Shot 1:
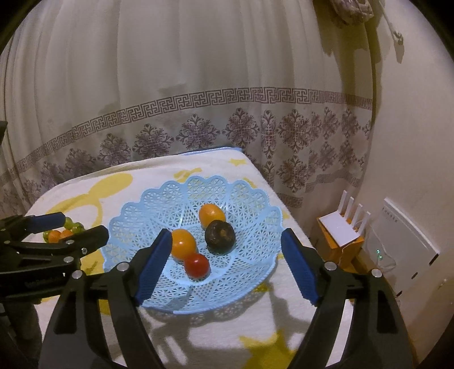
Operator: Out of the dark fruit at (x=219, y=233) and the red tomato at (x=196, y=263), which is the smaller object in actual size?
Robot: red tomato
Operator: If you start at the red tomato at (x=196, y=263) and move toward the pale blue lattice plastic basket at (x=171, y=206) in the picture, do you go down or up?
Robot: up
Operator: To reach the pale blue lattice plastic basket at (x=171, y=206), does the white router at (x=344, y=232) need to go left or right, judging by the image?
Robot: left
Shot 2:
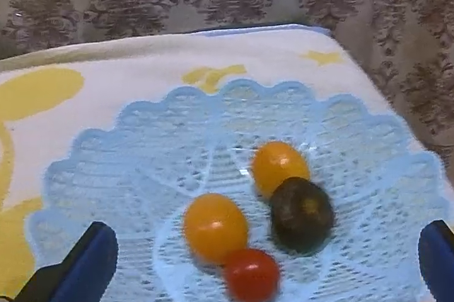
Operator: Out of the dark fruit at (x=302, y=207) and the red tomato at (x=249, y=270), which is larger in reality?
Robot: dark fruit
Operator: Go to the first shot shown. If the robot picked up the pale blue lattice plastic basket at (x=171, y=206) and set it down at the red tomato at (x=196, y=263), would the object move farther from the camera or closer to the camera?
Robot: closer
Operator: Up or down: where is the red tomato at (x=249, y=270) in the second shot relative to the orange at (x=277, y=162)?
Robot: down
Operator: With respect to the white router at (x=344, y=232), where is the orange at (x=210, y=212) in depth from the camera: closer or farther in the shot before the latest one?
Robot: closer
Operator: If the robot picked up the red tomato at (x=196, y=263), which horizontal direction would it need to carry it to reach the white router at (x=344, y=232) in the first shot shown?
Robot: right
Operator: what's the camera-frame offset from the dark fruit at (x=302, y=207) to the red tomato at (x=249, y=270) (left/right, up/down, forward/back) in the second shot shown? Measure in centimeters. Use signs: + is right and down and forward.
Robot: -2.8, 2.4, -3.2
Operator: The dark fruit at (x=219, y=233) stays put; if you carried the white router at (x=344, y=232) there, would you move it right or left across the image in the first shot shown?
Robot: left
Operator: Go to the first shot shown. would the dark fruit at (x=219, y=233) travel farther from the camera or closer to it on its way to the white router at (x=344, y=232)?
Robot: farther
